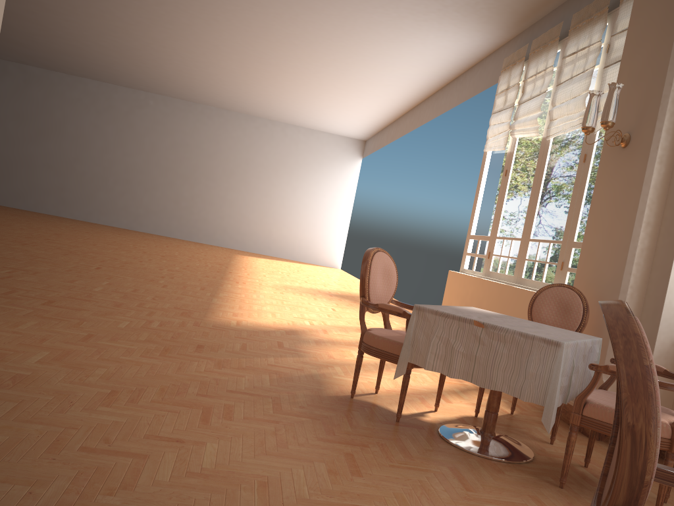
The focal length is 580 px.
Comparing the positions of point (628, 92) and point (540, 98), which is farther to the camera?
point (540, 98)

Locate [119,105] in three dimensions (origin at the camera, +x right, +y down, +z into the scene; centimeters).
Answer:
(-625, -443, 1676)

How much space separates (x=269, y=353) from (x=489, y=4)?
16.7 ft

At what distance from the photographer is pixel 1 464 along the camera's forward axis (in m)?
1.92

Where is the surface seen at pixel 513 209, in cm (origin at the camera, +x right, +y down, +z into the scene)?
(200, -57, 659)

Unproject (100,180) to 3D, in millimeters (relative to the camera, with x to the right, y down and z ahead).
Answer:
(-6820, -2301, 16822)

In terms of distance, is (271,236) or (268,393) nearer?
(268,393)

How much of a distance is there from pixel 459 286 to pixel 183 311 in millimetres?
3534

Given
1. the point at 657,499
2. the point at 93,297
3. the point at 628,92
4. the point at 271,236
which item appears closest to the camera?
the point at 657,499

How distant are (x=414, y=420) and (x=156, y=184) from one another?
15177 mm

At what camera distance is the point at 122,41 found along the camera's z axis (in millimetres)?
11820

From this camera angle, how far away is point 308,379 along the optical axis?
3812 millimetres

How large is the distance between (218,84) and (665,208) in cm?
1215

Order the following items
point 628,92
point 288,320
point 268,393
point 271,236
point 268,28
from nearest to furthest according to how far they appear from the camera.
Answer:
point 268,393 < point 628,92 < point 288,320 < point 268,28 < point 271,236

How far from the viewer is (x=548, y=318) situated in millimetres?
3876

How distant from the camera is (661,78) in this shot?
3.67m

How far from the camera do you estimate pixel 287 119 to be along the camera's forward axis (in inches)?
663

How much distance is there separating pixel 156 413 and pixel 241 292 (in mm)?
5006

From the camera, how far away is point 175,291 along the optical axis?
21.5ft

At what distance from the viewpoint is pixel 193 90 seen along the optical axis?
15.3 meters

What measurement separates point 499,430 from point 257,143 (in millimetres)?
14991

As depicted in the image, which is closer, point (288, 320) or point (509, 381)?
point (509, 381)

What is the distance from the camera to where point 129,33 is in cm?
1114
